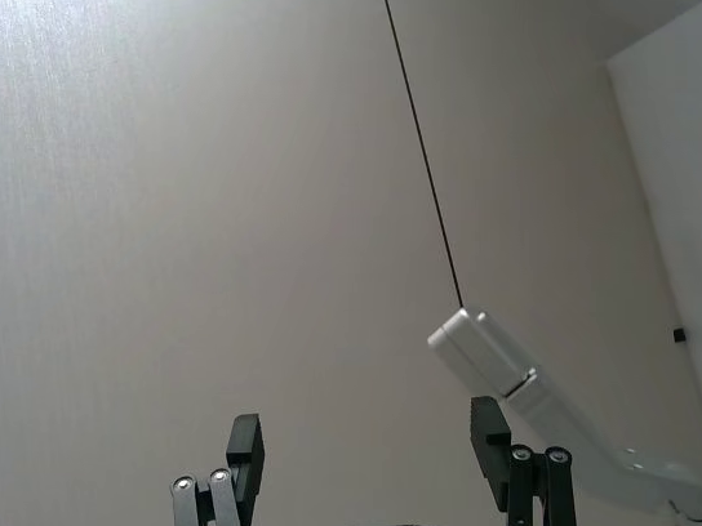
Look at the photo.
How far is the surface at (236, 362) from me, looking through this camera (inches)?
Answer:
Roughly 16.5 in
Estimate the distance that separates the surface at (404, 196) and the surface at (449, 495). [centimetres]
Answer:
Roughly 30.2 cm
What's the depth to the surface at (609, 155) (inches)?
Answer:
Roughly 29.4 in
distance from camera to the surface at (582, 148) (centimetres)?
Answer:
Roughly 71.5 cm
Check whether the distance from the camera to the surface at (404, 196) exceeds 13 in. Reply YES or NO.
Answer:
YES
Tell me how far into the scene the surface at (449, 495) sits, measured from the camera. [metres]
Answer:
Roughly 0.496 m
